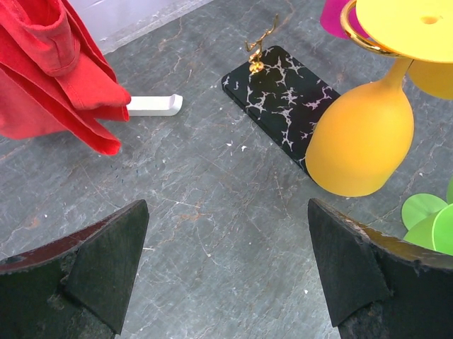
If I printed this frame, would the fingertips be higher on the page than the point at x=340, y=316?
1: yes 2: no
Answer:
1: yes
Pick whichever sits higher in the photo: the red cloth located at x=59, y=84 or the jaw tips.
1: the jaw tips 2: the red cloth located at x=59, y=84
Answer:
2: the red cloth located at x=59, y=84
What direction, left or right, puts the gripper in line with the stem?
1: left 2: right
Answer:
2: right
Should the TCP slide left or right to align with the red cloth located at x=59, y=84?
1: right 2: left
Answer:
2: left
